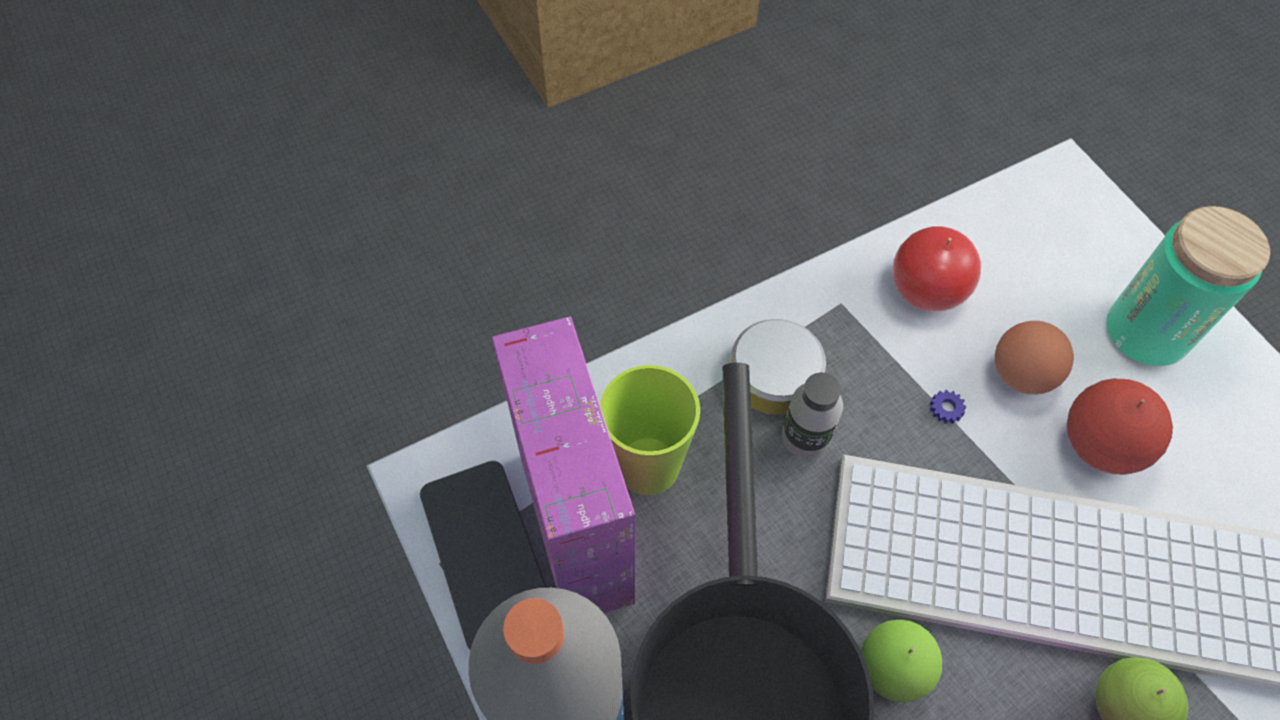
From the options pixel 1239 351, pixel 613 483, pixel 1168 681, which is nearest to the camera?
pixel 613 483

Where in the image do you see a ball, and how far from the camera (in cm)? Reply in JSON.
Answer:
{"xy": [1034, 357], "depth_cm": 89.0}

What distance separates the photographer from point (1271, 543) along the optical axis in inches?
33.60

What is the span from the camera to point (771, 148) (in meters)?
2.164

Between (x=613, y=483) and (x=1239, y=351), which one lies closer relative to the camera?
(x=613, y=483)

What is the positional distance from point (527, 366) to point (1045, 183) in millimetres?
635

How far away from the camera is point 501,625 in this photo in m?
0.566

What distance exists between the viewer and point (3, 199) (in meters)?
2.089

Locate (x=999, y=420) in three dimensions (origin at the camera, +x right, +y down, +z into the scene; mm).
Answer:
(325, 55, 927)

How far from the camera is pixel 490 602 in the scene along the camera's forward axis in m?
0.835

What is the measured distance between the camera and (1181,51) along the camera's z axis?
2307 millimetres

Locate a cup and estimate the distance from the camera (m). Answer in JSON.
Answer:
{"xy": [650, 424], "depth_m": 0.892}

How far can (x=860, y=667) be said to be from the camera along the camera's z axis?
73.2 centimetres

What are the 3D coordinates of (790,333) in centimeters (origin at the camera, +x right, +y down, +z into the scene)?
(13.6, -2.4, 92.9)

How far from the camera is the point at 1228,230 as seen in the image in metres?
0.848

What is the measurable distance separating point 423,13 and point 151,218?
762mm

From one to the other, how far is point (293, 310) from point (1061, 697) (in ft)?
5.139

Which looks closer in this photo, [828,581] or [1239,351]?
[828,581]

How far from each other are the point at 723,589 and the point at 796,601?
5.5cm
